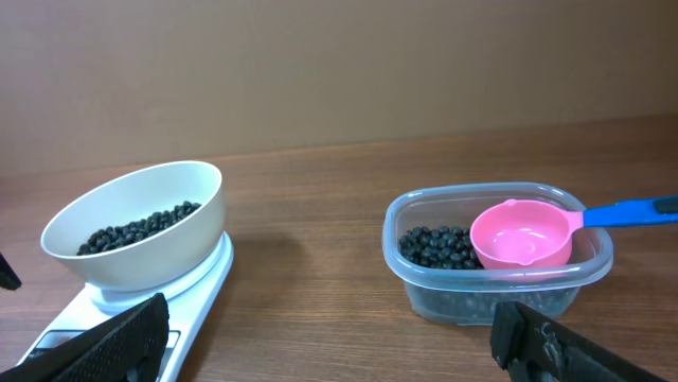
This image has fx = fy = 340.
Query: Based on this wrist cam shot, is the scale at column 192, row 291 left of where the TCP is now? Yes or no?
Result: yes
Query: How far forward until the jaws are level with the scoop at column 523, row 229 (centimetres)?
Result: about 18.5 centimetres
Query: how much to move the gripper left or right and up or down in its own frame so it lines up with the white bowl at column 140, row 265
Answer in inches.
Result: 6.4 inches to the left, 4.1 inches down
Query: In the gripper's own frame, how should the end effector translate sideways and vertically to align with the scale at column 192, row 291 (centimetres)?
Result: 13.9 centimetres to the left, 15.4 centimetres down
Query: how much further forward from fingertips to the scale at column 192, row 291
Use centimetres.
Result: about 18.6 centimetres
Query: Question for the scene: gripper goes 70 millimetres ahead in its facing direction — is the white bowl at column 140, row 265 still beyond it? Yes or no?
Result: yes
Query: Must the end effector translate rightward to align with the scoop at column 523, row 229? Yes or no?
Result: yes
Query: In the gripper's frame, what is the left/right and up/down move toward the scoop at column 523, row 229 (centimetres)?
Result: 16.2 centimetres to the right, 8.3 centimetres down
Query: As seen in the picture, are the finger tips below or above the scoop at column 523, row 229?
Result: below
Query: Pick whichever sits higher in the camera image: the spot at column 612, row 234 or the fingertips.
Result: the spot at column 612, row 234
